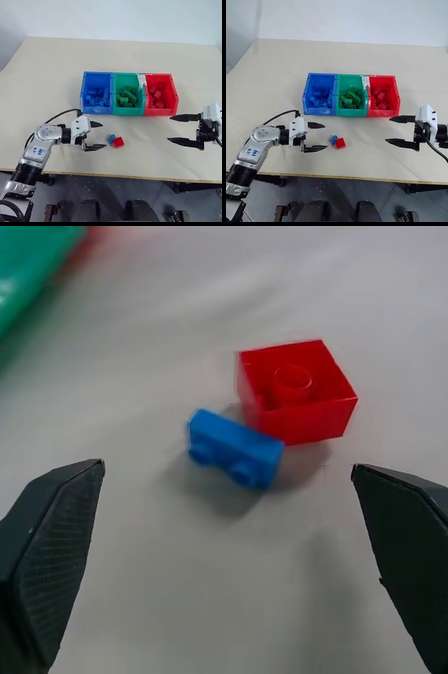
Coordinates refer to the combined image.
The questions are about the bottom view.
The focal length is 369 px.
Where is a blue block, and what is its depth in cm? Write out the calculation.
Location: (235, 446)
Opposite edges: (188, 431), (276, 470)
Span in pixels = sqrt((276 - 188)**2 + (470 - 431)**2) = 96 px
True span ~ 3.2 cm
Depth = focal length * true span / span in pixels = 369 * 3.2 / 96 = 12.3 cm
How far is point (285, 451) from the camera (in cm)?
13.2
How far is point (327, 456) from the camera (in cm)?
12.8
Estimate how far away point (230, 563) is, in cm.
10.9
